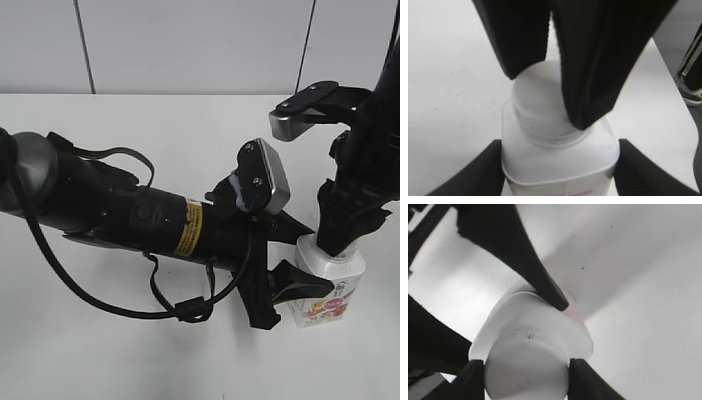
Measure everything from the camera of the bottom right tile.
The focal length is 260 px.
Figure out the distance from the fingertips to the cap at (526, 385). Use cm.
0.4 centimetres
